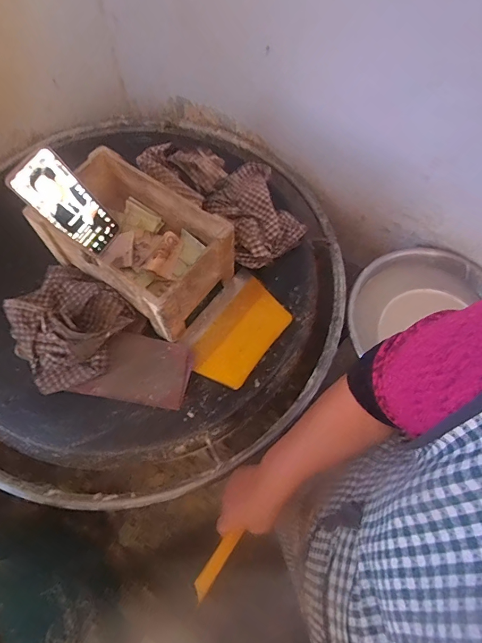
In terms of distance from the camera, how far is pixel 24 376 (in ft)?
1.953

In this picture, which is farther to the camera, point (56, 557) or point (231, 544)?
point (56, 557)

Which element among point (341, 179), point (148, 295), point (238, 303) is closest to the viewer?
point (148, 295)

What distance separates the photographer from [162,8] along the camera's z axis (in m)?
0.722

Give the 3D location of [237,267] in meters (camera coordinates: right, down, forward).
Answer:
(-0.005, -0.093, 0.665)

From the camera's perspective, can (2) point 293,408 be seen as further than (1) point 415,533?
Yes

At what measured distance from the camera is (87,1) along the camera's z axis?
79.8 centimetres

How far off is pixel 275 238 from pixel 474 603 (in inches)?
21.66

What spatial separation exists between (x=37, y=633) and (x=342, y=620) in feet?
2.149

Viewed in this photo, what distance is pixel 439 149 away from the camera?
61.7cm

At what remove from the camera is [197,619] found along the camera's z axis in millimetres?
1121

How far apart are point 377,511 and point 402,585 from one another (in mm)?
57

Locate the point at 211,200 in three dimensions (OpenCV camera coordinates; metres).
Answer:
(-0.052, -0.209, 0.679)

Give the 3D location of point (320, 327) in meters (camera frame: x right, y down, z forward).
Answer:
(0.261, 0.019, 1.285)

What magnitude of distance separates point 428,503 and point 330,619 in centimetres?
18.8

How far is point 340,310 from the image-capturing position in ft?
2.251

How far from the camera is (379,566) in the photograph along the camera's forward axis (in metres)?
0.261

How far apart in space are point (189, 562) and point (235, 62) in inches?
51.22

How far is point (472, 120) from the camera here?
0.538m

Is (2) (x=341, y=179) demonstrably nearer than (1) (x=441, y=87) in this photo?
No

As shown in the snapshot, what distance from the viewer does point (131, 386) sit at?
573 millimetres

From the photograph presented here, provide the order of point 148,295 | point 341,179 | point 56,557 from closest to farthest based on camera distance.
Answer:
point 148,295, point 341,179, point 56,557

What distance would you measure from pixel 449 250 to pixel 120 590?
1.219 m
